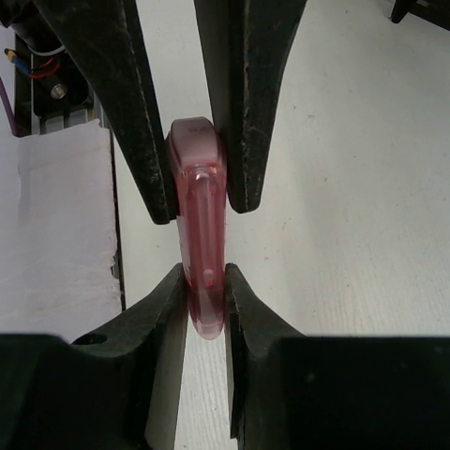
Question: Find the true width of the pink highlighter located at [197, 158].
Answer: 0.5 inches.

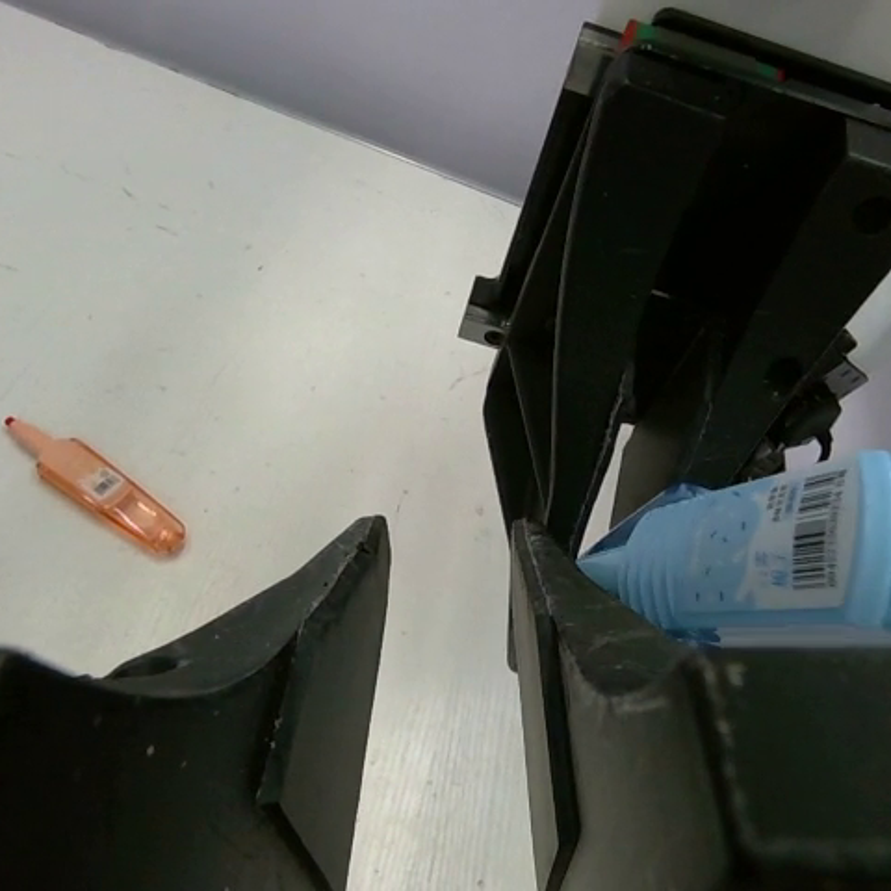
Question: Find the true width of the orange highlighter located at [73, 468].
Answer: 1.0 inches.

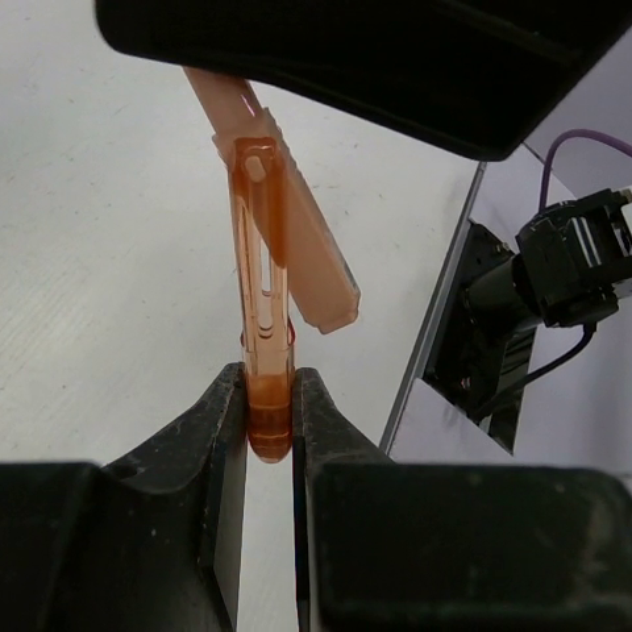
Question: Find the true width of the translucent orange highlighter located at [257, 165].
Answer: 0.4 inches.

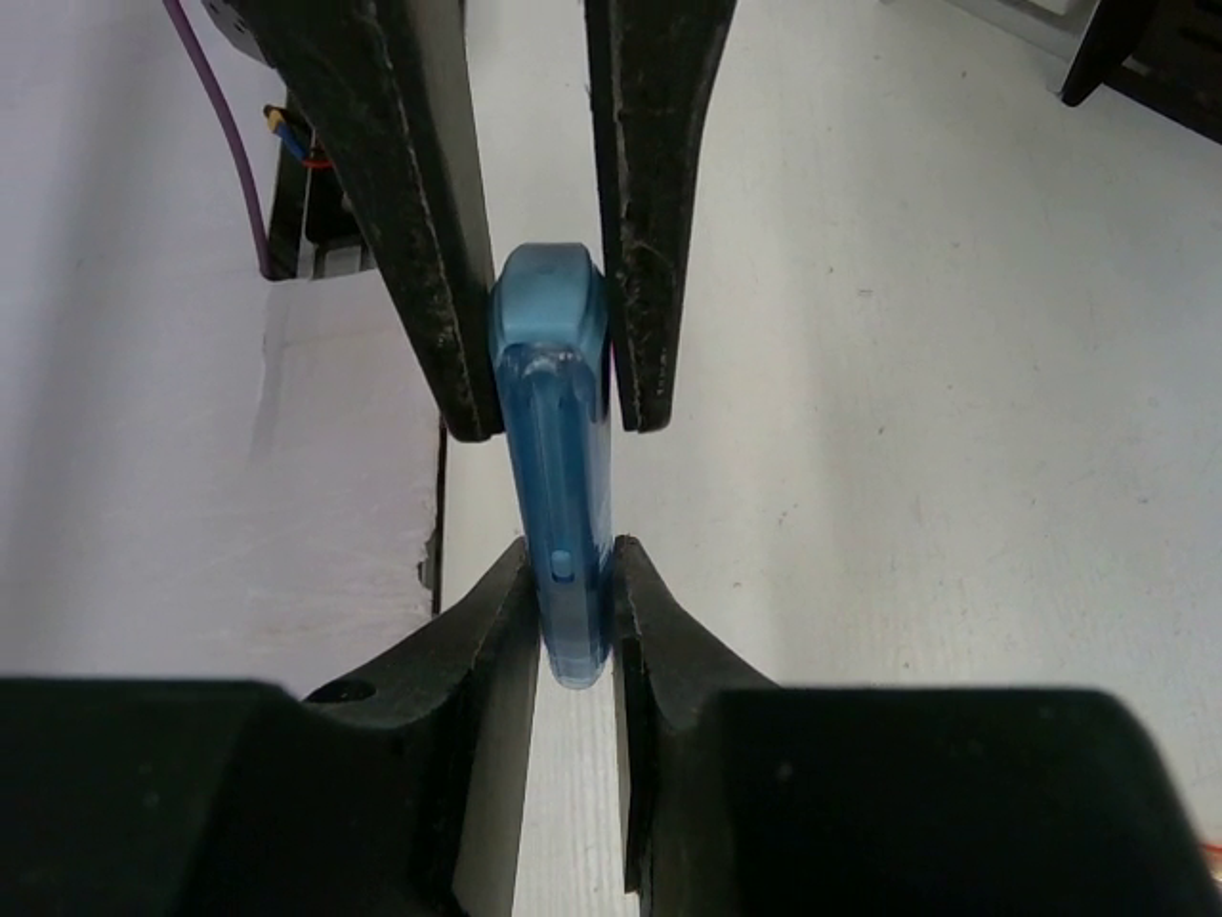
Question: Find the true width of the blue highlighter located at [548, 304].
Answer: 0.5 inches.

